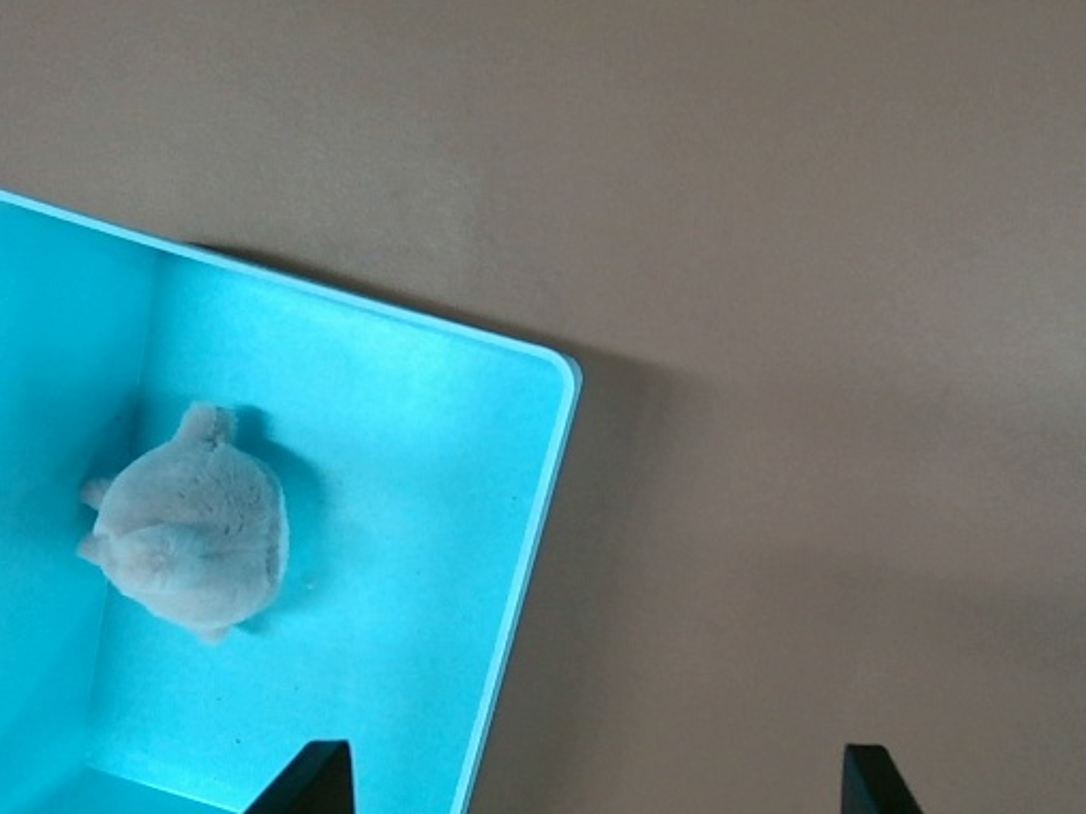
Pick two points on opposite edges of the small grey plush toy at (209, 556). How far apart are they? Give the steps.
Real span: about 8.7 cm
Opposite edges: (137, 459), (251, 614)
Apparent span = sqrt((251 - 137)^2 + (614 - 459)^2) = 192 px
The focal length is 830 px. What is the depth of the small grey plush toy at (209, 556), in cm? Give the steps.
Distance = focal length * real span / apparent span = 830 * 8.7 / 192 = 37.6 cm
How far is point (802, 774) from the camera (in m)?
0.45
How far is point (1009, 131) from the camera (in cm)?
37.9
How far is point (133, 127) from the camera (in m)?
0.40
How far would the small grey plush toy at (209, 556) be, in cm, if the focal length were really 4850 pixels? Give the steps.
Distance = focal length * real span / apparent span = 4850 * 8.7 / 192 = 219.8 cm
